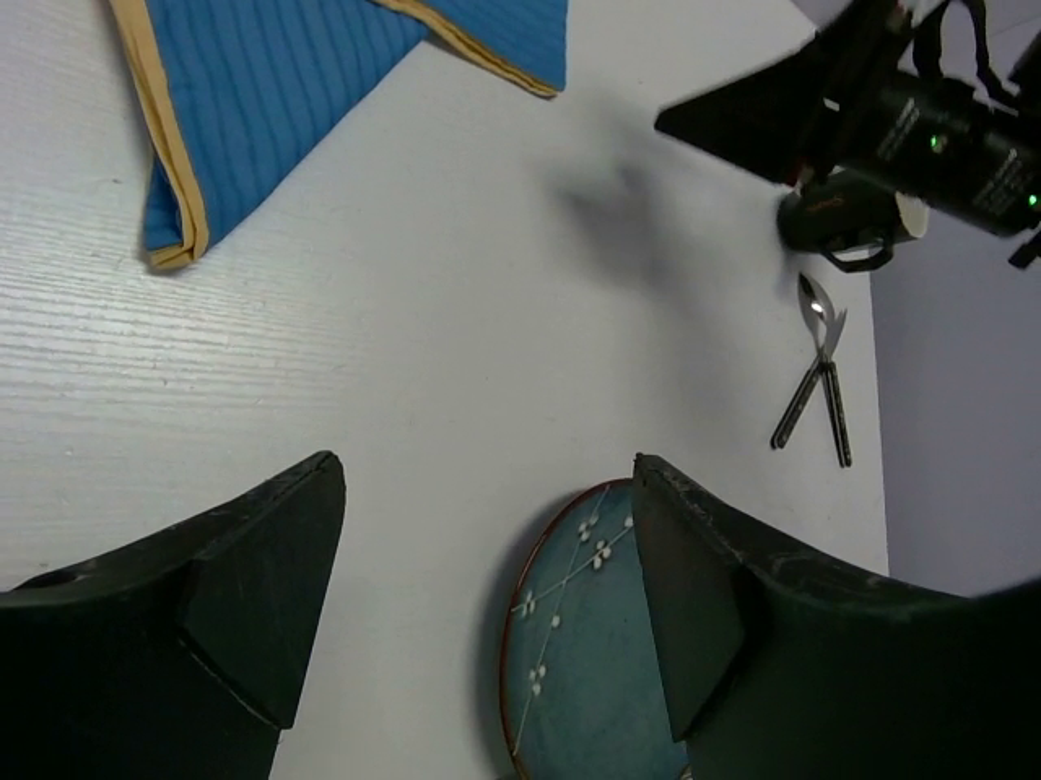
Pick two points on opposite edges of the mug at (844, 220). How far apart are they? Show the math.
Actual span ≈ 11.2 cm
Edges: (787, 196), (900, 243)
Span in the image = √((900 - 787)² + (243 - 196)²) = 122 px
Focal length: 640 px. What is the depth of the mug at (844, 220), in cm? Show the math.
Distance from the camera = focal length × actual span / span in the image = 640 × 11.2 / 122 = 58.8 cm
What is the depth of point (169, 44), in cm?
27.2
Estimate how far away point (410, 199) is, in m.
0.356
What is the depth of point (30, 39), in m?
0.248
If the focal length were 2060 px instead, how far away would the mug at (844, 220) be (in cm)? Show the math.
Distance from the camera = focal length × actual span / span in the image = 2060 × 11.2 / 122 = 189.1 cm
